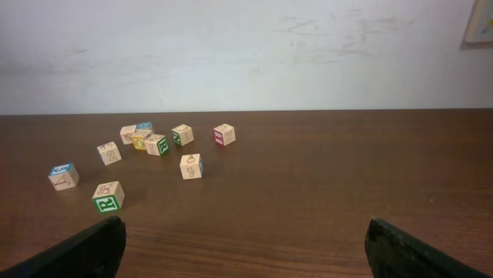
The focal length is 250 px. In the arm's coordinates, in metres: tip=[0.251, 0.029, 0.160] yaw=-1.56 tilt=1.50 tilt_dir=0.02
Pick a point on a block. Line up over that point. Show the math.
Block: at (108, 196)
Going straight down, the gripper lands: below the image
Error right in the image ~ -0.204 m
Error up in the image ~ 0.197 m
Image right, in the arm's axes = (cos(yaw), sin(yaw)) = (cos(-1.56), sin(-1.56)) = (0.011, -1.000)
Image up, in the arm's axes = (-sin(yaw), cos(yaw)) = (1.000, 0.011)
Move = error right * image right + error up * image up = -0.204 * (0.011, -1.000) + 0.197 * (1.000, 0.011) = (0.195, 0.206) m
Target = tip + move = (0.251, 0.029) + (0.195, 0.206) = (0.446, 0.235) m
Length of the move = sqrt(0.195**2 + 0.206**2) = 0.284 m
Lined up already (within 0.02 m)? 0.284 >= 0.02, so no
